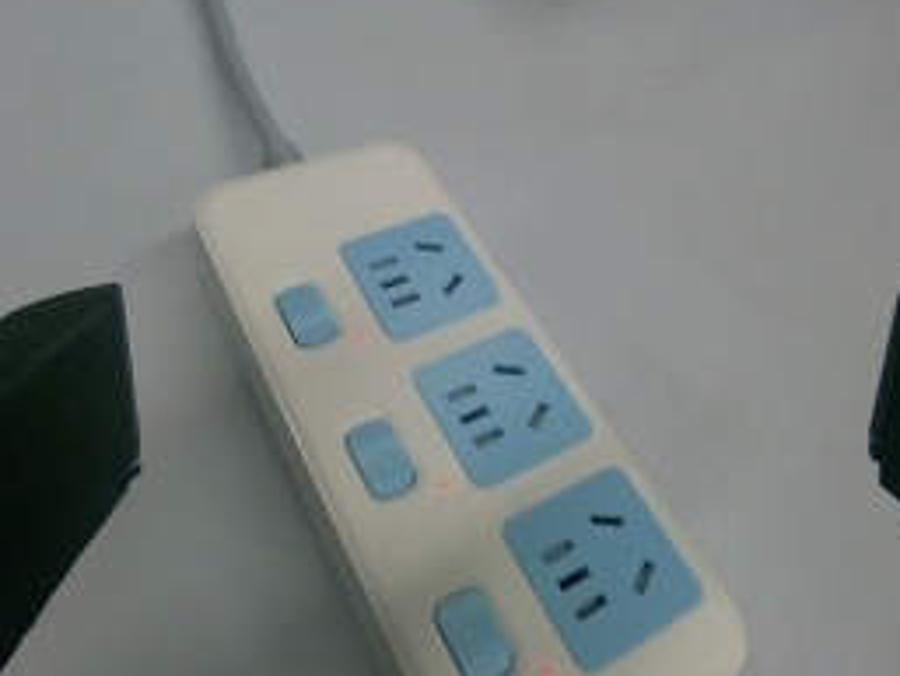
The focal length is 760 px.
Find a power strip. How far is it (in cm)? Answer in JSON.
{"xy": [520, 562], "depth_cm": 16.4}
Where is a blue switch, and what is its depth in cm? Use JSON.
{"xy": [467, 621], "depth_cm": 15.6}
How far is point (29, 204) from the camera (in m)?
0.234
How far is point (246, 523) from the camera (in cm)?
18.7
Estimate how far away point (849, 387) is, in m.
0.242
